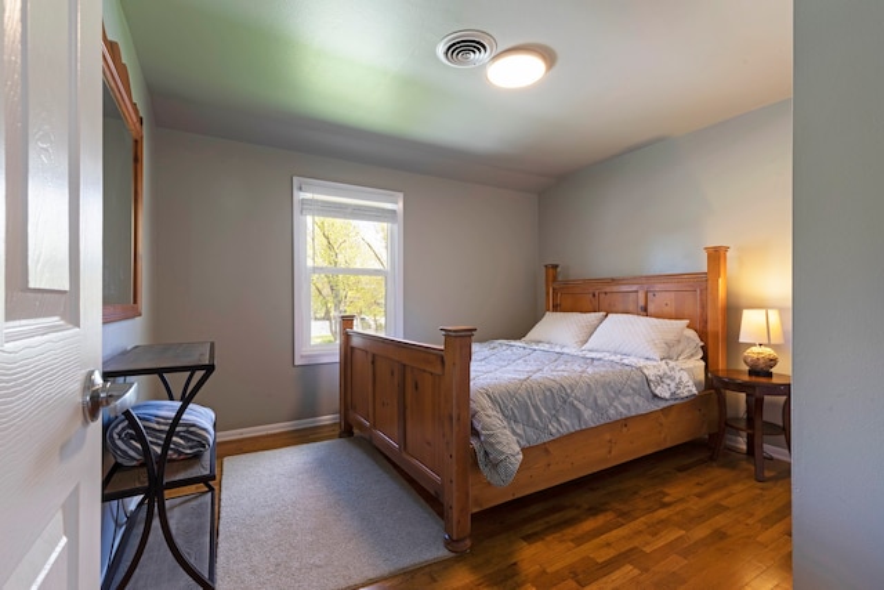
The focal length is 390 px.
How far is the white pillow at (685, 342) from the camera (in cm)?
288.3
